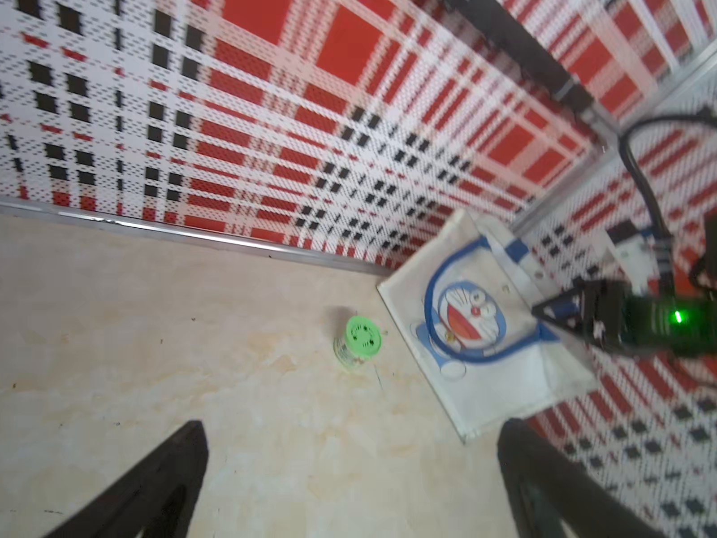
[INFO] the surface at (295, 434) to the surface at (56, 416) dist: 26.0 cm
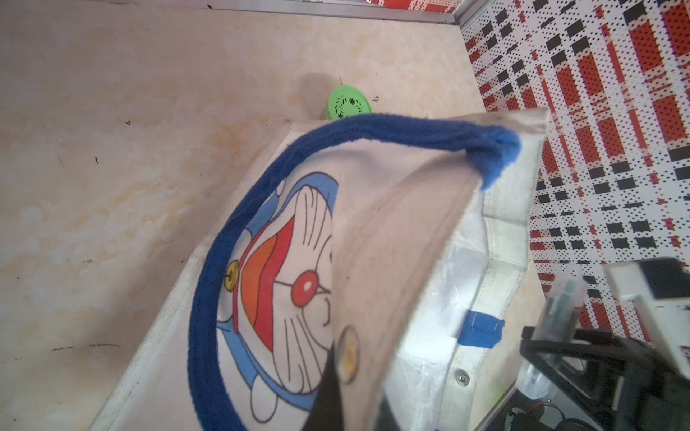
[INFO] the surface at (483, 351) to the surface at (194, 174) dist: 36.6 cm
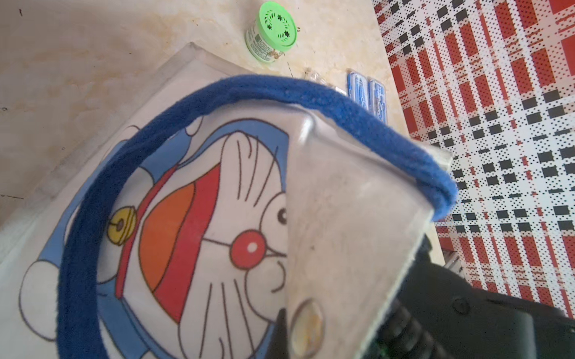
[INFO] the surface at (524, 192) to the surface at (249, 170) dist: 70.8 cm
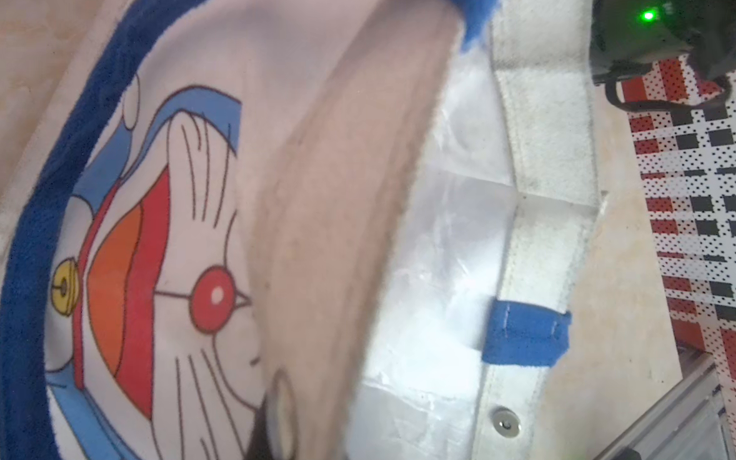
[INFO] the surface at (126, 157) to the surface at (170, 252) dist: 5.6 cm
